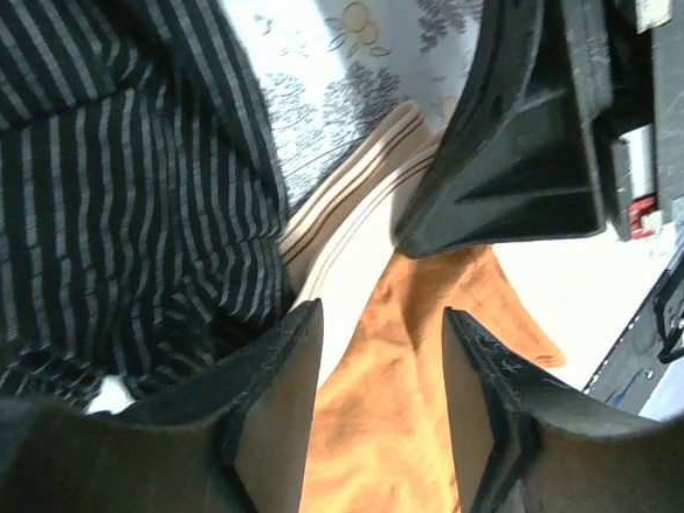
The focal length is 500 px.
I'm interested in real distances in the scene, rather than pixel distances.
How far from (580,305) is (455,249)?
18.1 cm

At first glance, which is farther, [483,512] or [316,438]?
[316,438]

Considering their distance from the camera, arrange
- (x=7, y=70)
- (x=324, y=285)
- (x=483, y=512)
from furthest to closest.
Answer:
(x=324, y=285)
(x=7, y=70)
(x=483, y=512)

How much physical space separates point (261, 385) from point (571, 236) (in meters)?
0.138

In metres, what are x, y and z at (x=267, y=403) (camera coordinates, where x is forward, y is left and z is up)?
(0.081, 0.012, -0.023)

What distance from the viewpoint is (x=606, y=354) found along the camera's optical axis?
0.383m

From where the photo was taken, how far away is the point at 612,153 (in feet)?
0.461

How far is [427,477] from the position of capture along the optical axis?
0.238 metres

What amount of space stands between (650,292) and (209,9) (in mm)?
418

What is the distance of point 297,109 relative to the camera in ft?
0.581

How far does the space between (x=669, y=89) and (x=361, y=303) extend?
0.124m

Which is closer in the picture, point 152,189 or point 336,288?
point 152,189

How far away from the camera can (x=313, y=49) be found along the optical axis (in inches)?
6.86

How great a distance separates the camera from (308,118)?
18.0 centimetres

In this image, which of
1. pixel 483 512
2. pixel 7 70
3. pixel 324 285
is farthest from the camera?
pixel 324 285

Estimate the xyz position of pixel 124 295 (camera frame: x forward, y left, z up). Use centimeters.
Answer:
(12.6, 5.2, -0.9)

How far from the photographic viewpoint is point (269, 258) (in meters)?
0.157

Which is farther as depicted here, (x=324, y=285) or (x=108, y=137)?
(x=324, y=285)

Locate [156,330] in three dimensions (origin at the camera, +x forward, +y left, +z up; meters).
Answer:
(0.131, 0.046, -0.019)

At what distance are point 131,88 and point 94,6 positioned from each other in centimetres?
1.8

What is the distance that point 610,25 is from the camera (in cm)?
12.8

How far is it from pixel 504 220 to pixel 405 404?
0.299 ft

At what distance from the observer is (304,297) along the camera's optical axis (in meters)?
0.177
